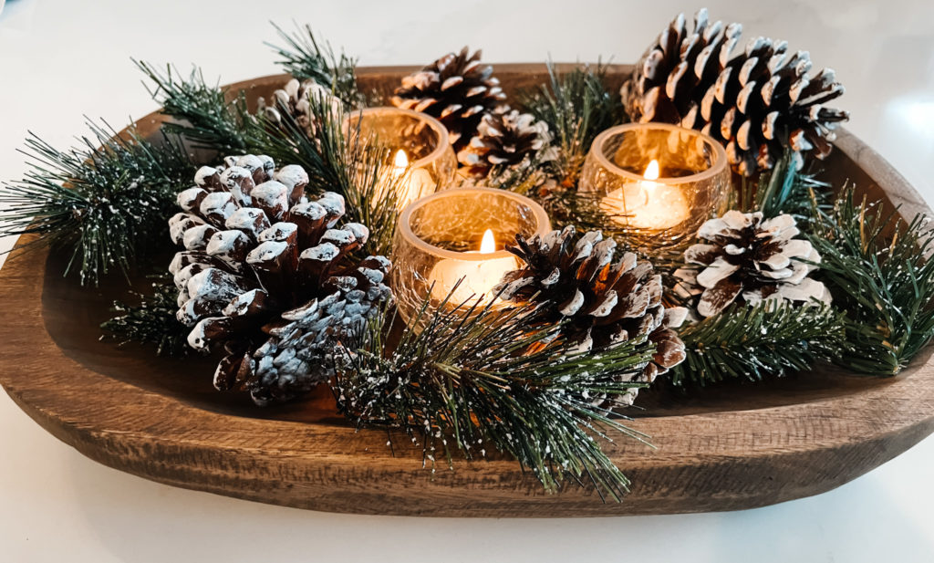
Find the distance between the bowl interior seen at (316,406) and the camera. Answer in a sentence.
The bowl interior seen at (316,406) sits about 0.61 m away.

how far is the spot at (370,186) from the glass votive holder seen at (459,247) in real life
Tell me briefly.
About 0.05 m apart.

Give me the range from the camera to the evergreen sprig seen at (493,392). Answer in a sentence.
That's 0.53 m.

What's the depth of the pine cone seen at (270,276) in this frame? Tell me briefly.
Roughly 0.58 m.

